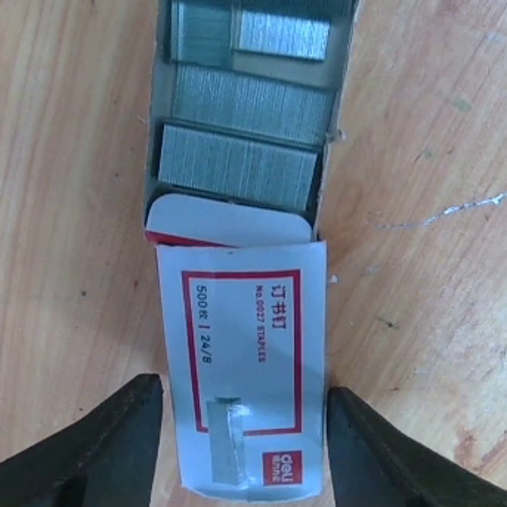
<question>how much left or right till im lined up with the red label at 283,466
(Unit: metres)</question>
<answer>Right: 0.011 m</answer>
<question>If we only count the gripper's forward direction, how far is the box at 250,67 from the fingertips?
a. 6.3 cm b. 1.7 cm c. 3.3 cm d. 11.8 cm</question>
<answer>c</answer>
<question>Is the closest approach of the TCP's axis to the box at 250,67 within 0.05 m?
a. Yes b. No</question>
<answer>b</answer>
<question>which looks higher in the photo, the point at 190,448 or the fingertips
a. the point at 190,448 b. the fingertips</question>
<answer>b</answer>
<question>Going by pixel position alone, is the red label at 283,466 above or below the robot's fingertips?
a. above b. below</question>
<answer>b</answer>
